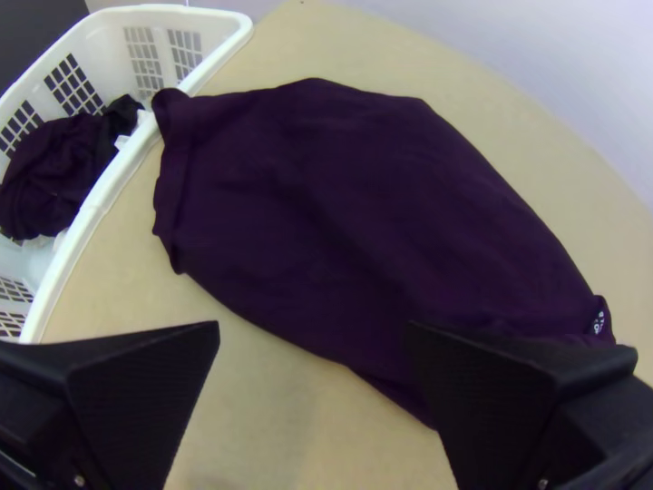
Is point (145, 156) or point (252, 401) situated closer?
point (252, 401)

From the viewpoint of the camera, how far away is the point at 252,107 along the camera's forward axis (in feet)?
0.925

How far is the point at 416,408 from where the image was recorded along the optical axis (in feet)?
0.688

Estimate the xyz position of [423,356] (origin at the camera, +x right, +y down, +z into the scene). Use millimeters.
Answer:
(32, 36, 95)

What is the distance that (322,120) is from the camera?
25.2 cm

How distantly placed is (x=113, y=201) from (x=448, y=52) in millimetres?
498

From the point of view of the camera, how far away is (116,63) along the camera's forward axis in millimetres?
452

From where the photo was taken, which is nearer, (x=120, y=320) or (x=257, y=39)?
(x=120, y=320)

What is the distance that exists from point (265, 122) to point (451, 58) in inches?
12.75

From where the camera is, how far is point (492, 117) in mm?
355

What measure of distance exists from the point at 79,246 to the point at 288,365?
0.703 ft

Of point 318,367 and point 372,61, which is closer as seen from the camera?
point 318,367

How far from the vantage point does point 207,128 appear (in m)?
0.252

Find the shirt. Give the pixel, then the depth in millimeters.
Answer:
(334,210), 229 millimeters

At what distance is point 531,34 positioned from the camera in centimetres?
38.2

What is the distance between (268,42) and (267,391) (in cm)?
40.1

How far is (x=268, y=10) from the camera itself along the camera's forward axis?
54.9cm

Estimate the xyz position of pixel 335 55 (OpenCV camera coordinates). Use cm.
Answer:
(1.4, -24.2, 34.9)
